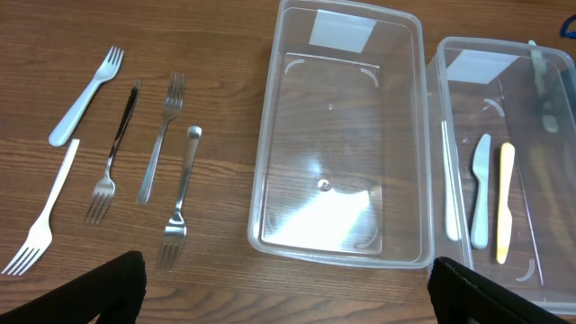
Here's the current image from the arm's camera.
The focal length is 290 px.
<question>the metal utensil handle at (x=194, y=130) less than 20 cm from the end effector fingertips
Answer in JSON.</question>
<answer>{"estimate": false}</answer>
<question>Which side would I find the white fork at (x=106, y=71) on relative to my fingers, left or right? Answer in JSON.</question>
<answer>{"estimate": "left"}</answer>
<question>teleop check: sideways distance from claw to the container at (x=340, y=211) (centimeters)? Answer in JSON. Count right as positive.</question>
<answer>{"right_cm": 6.8}</answer>
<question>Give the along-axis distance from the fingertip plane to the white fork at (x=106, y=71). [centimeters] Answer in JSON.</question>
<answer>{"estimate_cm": 35.5}</answer>
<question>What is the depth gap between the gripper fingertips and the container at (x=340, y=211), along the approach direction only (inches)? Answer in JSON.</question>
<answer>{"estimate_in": 9.8}</answer>
